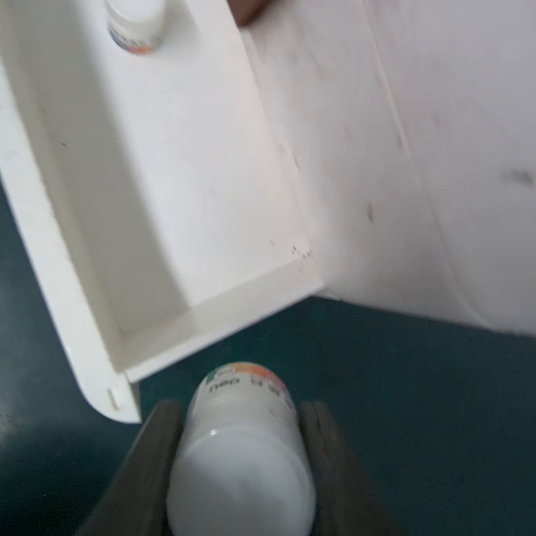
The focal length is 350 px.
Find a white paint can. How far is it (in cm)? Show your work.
Position in the image: (241, 492)
Endpoints: (177, 452), (305, 452)
Apparent size = 305 - 177 = 128 px
Physical size: about 2.6 cm
Depth = focal length * physical size / apparent size = 350 * 2.6 / 128 = 7.1 cm
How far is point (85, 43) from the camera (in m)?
0.220
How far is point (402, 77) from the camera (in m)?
0.113
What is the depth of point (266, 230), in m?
0.250
